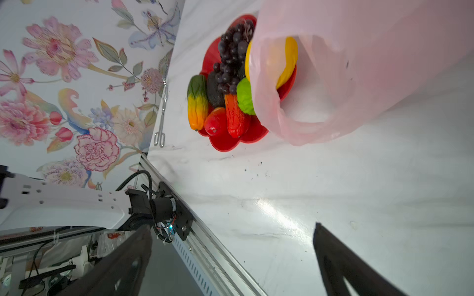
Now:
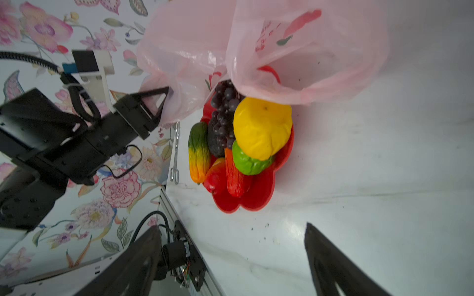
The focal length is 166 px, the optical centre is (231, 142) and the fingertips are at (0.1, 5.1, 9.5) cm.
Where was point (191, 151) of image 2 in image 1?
[191, 98]
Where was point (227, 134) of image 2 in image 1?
[230, 81]
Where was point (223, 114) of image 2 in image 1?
[226, 63]
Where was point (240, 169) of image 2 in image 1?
[242, 109]
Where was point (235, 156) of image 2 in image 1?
[240, 94]
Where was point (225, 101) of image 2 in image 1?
[231, 47]
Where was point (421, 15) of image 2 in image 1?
out of view
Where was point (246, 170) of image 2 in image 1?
[249, 108]
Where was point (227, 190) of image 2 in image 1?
[227, 130]
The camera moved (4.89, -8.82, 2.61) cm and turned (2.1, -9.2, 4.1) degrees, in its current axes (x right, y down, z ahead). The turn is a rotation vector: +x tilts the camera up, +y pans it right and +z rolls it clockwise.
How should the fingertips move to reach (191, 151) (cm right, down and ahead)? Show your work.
In image 1: (191, 98)
Lens distortion: small, but non-square pixels can throw off triangulation
Depth: about 34.1 cm
Right of the camera = (x - centre x) * depth / focal length = (191 - 231) * 34.1 / 166 = -8.2 cm
Down from the camera = (y - centre y) * depth / focal length = (151 - 142) * 34.1 / 166 = 1.8 cm
Offset = (right, down, depth) - fingertips = (-8.2, 1.8, 34.1) - (0.1, 5.1, 9.5) = (-8.3, -3.3, 24.6) cm
Is that point where the fingertips would close? no
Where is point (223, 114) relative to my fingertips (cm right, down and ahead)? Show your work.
In image 1: (226, 63)
Lens distortion: small, but non-square pixels can throw off triangulation
Depth: about 30.2 cm
Right of the camera: about -1.5 cm
Down from the camera: about -4.7 cm
Offset = (right, down, depth) - fingertips = (-1.5, -4.7, 30.2) - (0.1, 5.1, 9.5) = (-1.6, -9.8, 20.7) cm
Is that point where the fingertips would close? no
